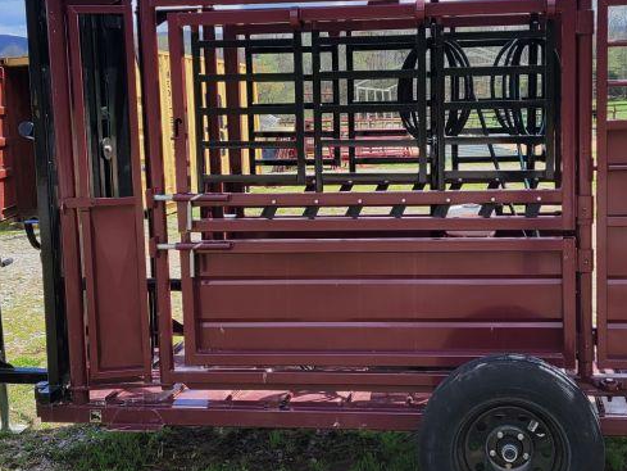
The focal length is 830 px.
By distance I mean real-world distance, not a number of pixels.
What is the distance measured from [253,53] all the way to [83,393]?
210 centimetres

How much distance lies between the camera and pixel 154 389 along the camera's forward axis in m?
4.70

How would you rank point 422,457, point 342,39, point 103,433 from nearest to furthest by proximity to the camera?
point 422,457
point 342,39
point 103,433

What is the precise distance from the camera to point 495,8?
389 centimetres

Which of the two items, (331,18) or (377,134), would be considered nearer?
(331,18)

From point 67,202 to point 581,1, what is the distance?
280 cm

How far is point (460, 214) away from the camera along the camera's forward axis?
170 inches

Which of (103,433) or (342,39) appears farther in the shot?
(103,433)

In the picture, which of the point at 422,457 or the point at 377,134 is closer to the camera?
the point at 422,457

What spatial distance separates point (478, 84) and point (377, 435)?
7.45 ft

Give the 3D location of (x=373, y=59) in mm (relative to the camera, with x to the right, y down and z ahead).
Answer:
(395, -1141, 5332)

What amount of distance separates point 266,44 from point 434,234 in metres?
1.40

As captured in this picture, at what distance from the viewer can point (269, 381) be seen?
4.40m

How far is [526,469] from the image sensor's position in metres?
3.91

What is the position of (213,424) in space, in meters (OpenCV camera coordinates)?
(-0.50, 0.96, 4.39)

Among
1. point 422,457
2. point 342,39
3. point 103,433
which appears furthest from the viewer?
point 103,433

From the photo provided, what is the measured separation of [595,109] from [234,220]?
1.91 metres

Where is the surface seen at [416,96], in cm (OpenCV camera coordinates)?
(53, -71, 423)

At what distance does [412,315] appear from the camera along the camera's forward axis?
4.25m

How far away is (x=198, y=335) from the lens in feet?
14.8

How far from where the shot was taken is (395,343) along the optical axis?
4.28 metres

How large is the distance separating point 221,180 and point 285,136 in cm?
41

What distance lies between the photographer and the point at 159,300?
450 centimetres
